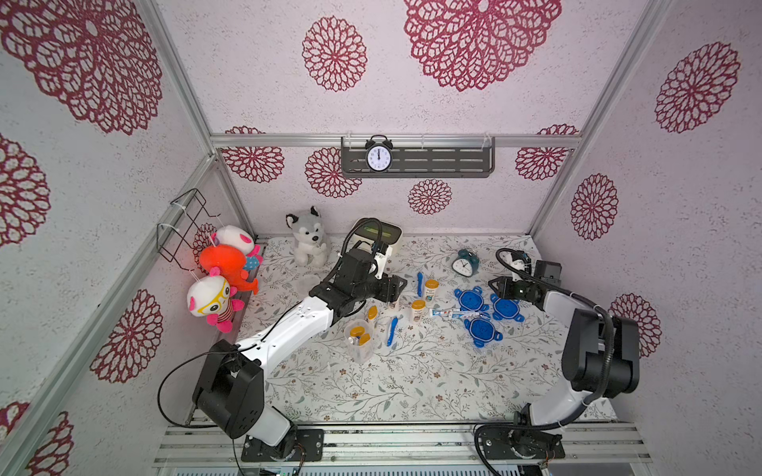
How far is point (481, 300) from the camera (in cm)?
103.5
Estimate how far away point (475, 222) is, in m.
1.252
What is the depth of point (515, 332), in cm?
96.3
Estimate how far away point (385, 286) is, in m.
0.723
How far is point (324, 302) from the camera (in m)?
0.583
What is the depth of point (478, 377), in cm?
87.3
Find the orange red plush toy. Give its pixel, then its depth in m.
(229, 259), 0.907 m
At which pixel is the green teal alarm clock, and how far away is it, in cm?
(466, 263), 107.0 cm
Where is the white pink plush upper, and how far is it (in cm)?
(229, 235), 95.7 cm
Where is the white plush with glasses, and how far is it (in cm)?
(210, 295), 81.7 cm
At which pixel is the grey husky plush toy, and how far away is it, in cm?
(311, 244), 101.7 cm
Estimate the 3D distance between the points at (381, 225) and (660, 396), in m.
0.946
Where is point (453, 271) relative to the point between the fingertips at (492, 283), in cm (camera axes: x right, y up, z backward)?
-9.5, 3.4, -13.4
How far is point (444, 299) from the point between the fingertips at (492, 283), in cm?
17.2
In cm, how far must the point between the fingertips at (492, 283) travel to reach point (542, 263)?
20.5
